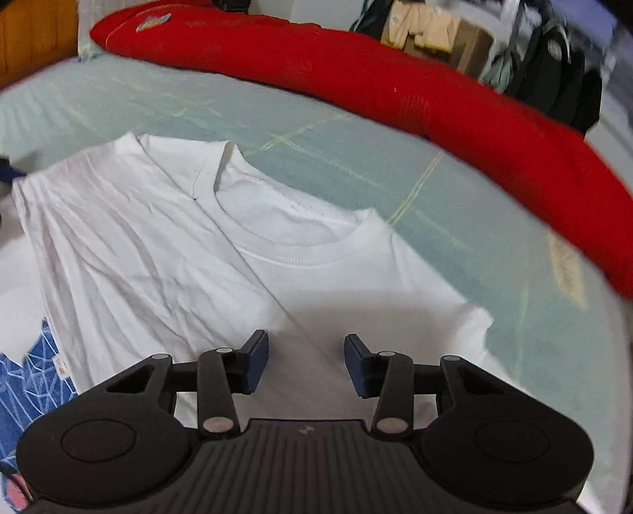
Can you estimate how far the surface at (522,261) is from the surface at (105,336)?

I'd say 36.5 cm.

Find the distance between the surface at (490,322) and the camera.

Estimated at 16.6 cm.

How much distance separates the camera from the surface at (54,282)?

Close to 13.4 cm.

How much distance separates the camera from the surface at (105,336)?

Maybe 12.6 cm.

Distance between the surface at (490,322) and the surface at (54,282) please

roughly 28.3 cm

